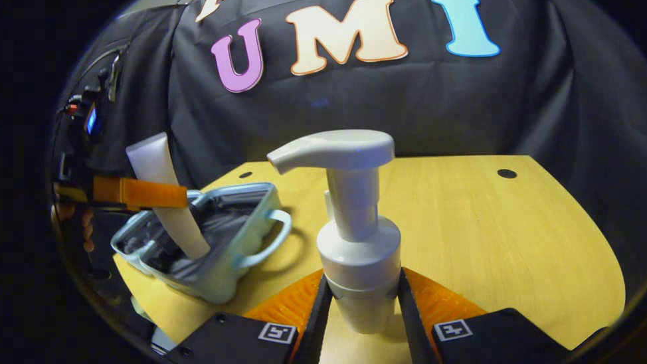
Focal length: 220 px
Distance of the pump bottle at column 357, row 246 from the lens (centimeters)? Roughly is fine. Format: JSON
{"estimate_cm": 9}
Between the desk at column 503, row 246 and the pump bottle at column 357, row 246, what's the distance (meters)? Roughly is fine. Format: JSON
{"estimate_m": 0.30}
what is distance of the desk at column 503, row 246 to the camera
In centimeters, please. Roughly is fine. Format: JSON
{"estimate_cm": 22}
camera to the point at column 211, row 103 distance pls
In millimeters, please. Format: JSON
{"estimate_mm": 797}
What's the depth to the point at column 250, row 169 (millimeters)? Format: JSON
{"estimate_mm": 871}
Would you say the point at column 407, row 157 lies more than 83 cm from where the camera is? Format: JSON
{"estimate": false}
